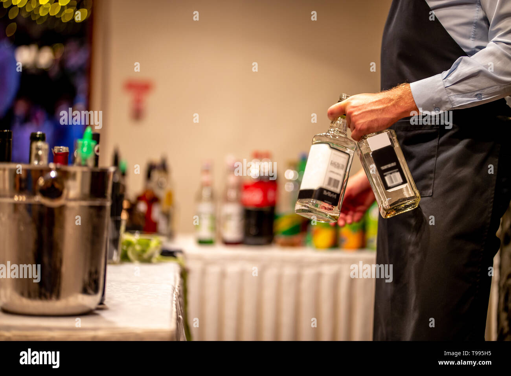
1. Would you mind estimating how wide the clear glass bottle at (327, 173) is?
Around 0.3 ft across.
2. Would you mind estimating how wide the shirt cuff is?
Around 0.3 ft across.
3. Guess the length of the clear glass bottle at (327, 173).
Roughly 0.8 ft.
